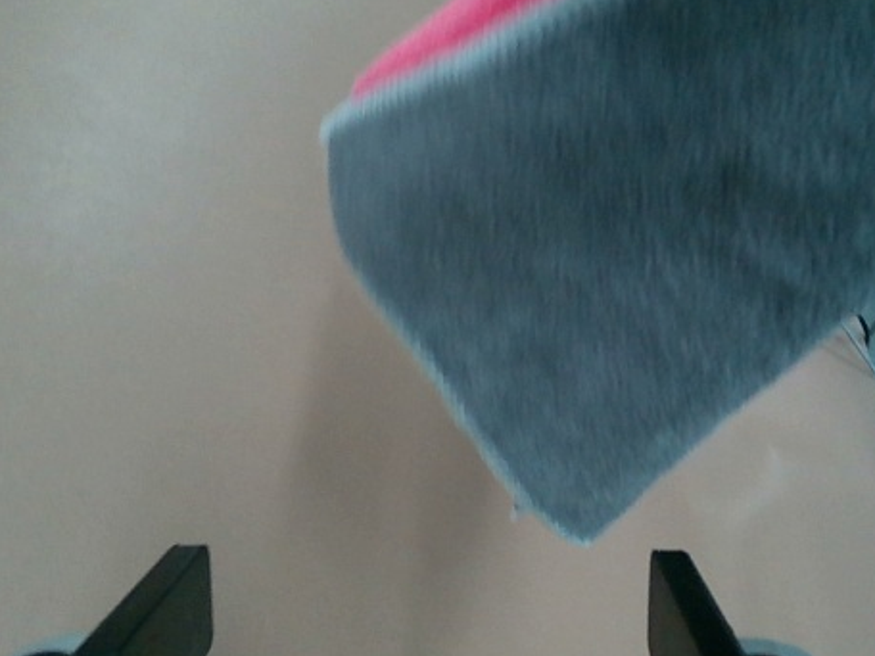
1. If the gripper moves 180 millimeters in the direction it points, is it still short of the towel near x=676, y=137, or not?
No
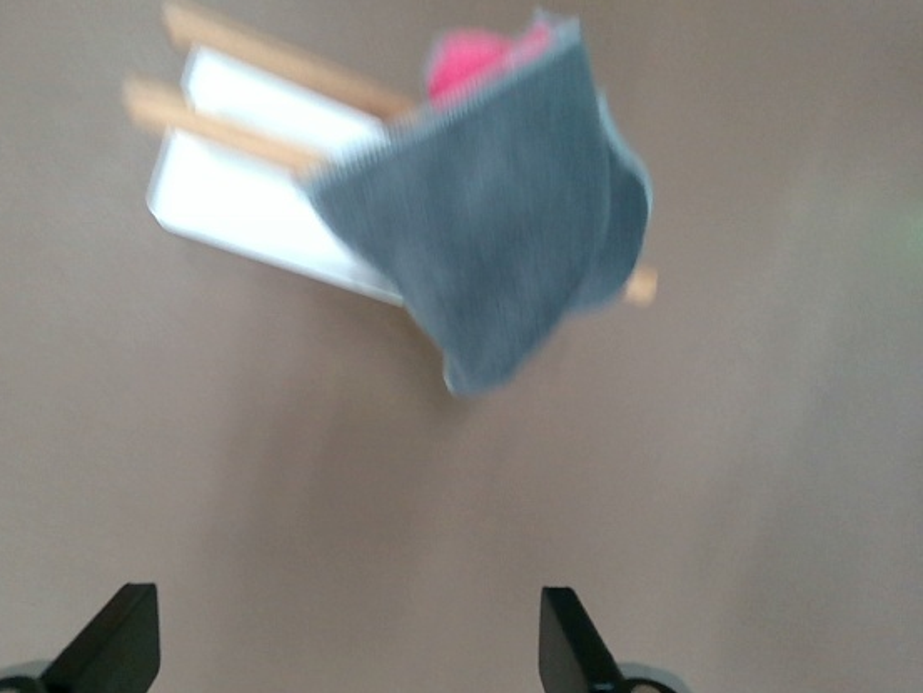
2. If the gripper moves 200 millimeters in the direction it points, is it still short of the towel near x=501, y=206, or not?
No
